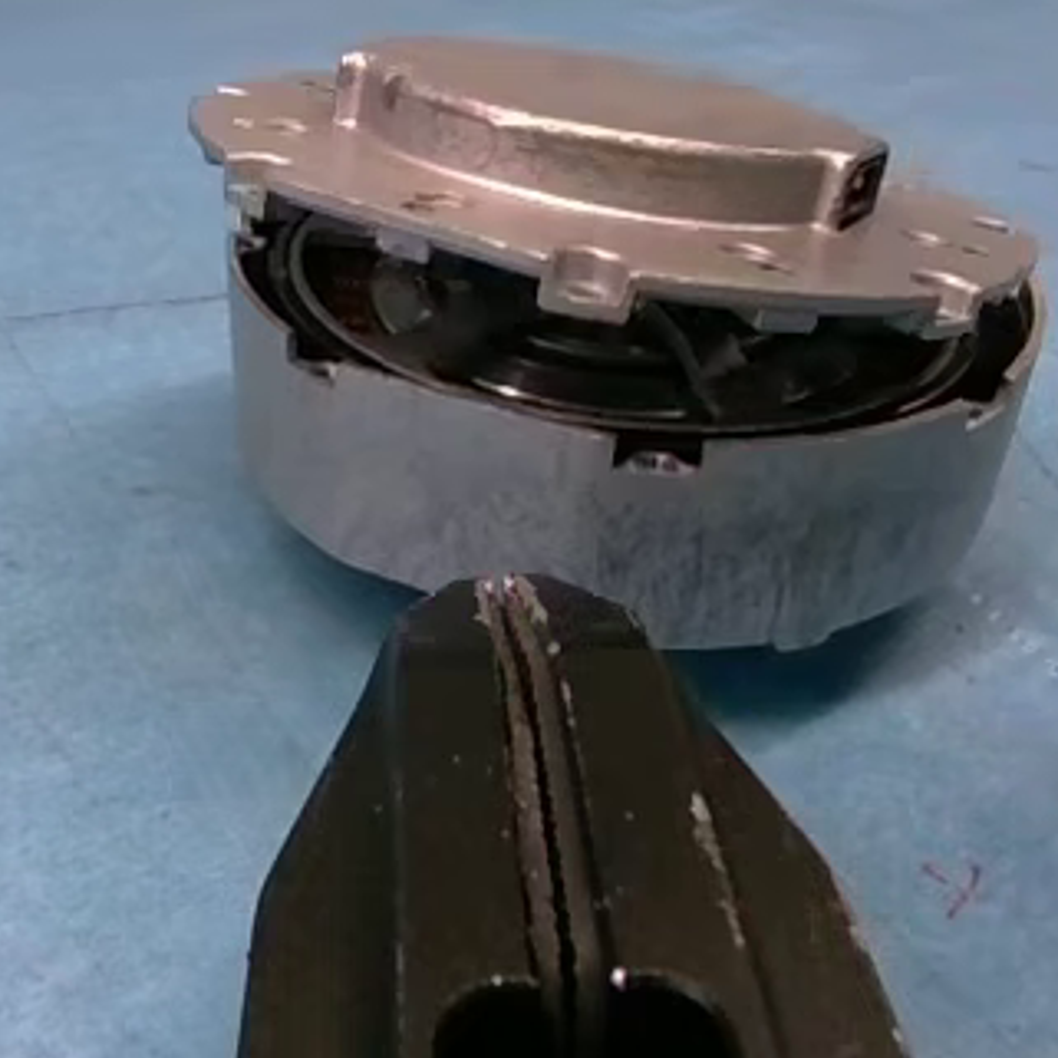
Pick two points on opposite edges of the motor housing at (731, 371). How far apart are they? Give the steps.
Physical size ≈ 8.0 cm
Opposite edges: (228, 252), (1011, 438)
Size in pixels = √((1011 - 228)² + (438 - 252)²) = 805 px
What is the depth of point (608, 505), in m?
0.116
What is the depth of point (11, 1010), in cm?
10.3
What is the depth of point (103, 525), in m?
0.162
